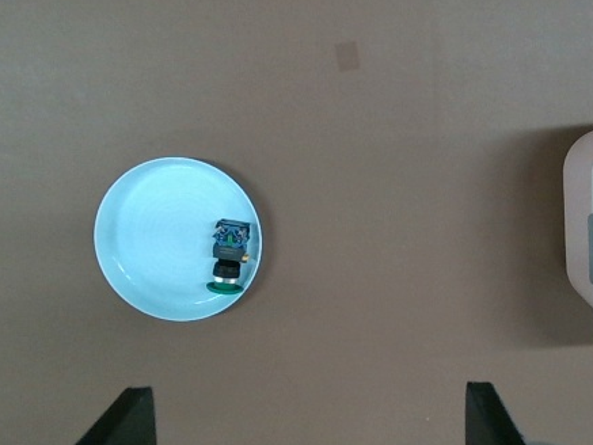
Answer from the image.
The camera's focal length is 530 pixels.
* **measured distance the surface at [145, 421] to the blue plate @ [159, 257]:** 473 millimetres
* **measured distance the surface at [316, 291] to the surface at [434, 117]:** 236 millimetres
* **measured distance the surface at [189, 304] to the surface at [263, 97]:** 248 millimetres
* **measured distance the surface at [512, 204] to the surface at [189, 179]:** 361 millimetres
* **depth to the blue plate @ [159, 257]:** 613 millimetres
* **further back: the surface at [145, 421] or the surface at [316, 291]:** the surface at [316, 291]
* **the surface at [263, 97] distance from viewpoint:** 573 millimetres
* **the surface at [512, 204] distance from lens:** 570 millimetres
